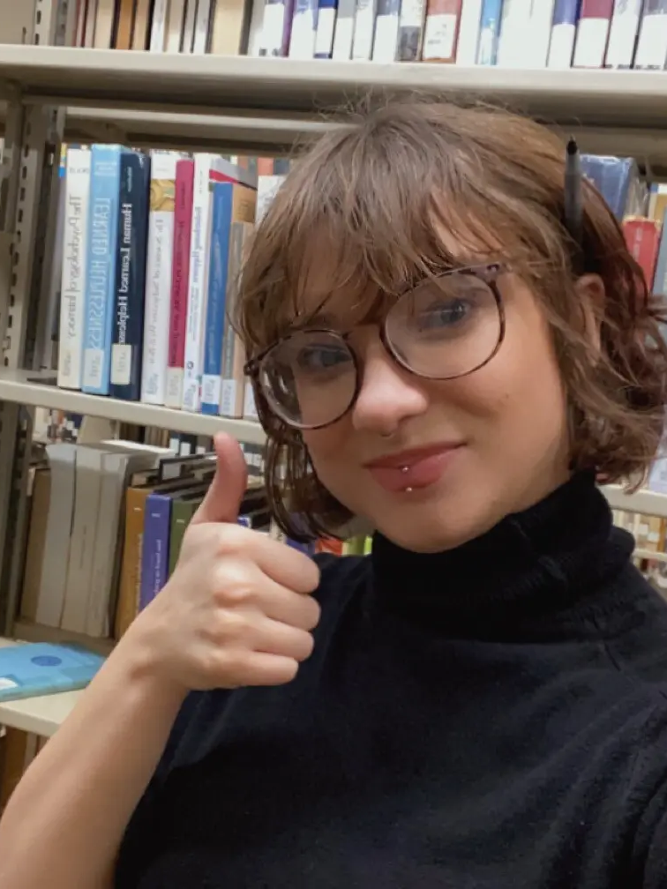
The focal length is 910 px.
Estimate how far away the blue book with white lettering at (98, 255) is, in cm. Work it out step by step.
Edges: (107, 145), (94, 394)
True size ≈ 33.9 cm
Apparent size = sqrt((107 - 94)^2 + (394 - 145)^2) = 249 px
Depth = focal length * true size / apparent size = 910 * 33.9 / 249 = 123.9 cm
